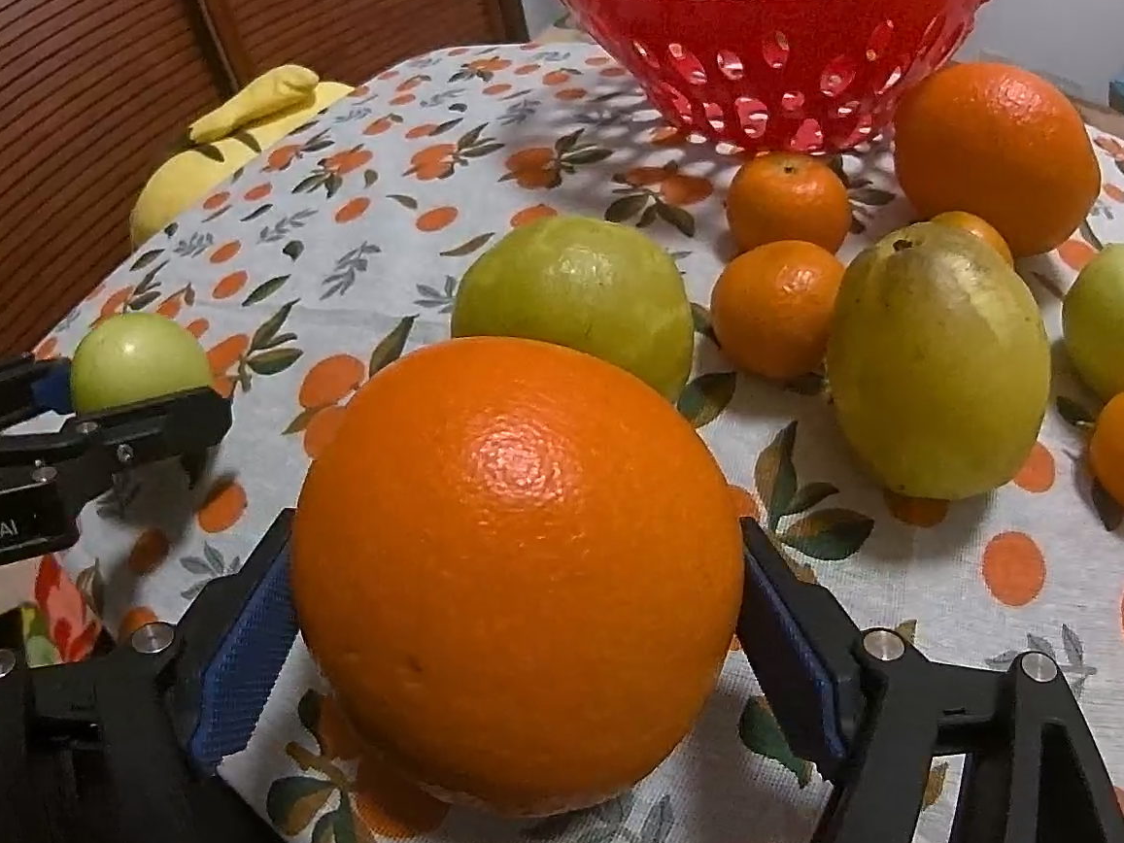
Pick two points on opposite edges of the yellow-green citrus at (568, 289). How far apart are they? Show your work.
Actual size ≈ 5.5 cm
Opposite edges: (476, 261), (695, 329)
Apparent size = √((695 - 476)² + (329 - 261)²) = 229 px
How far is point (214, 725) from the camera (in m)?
0.061
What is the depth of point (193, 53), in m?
0.726
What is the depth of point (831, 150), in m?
0.247
